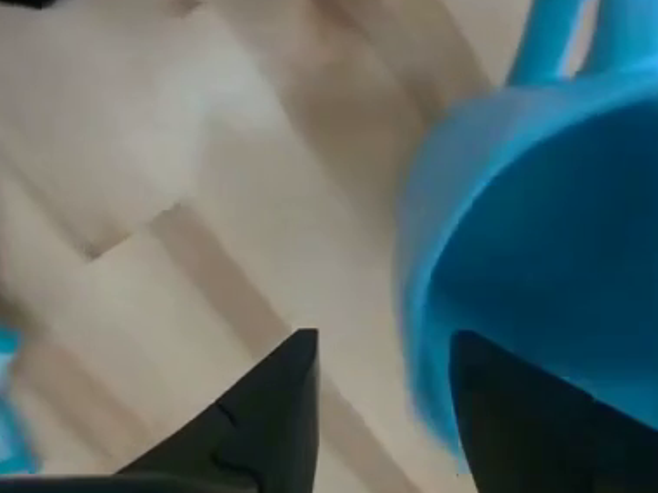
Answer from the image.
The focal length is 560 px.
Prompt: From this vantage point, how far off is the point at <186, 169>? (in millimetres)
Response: ~190mm

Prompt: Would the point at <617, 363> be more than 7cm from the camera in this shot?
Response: Yes

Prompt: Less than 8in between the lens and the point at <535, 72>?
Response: Yes

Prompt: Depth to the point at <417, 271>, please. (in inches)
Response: ~3.8in

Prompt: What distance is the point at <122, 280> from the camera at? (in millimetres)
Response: ~203mm

